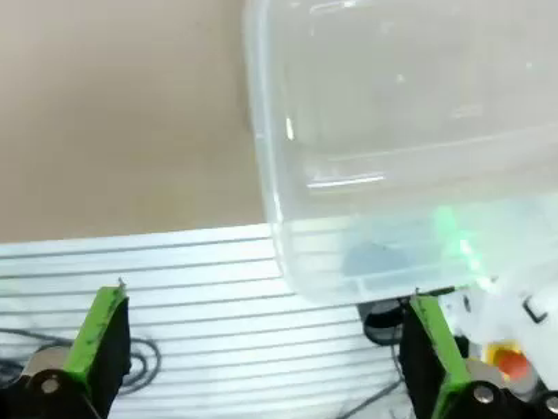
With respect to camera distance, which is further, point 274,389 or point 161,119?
point 274,389

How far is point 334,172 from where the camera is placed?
376 millimetres

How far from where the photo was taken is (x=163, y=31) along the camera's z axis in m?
0.303

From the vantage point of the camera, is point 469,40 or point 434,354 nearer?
point 434,354

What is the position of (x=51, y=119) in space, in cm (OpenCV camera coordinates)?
(-15.9, -6.2, 32.1)

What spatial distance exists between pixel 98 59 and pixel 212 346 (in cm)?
44.7

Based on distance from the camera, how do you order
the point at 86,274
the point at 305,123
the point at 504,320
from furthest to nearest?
1. the point at 86,274
2. the point at 504,320
3. the point at 305,123

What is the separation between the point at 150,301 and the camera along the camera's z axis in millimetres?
596

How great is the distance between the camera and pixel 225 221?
1.258 ft

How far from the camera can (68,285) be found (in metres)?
0.567

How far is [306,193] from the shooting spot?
14.78 inches

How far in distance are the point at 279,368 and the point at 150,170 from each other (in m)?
0.434

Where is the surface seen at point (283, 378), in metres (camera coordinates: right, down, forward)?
(0.009, 0.247, 0.704)

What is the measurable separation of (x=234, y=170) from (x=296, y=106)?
0.213 feet

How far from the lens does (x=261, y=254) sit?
0.586m

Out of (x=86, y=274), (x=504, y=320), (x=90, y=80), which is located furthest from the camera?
(x=86, y=274)

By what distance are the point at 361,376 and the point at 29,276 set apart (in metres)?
0.493

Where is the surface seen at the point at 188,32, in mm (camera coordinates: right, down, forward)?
(-58, -115, 306)

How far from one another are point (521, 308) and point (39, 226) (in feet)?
1.513

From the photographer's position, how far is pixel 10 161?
33.2 centimetres

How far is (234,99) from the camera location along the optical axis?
335mm

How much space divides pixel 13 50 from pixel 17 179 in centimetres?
10.0

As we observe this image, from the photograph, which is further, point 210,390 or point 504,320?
point 210,390
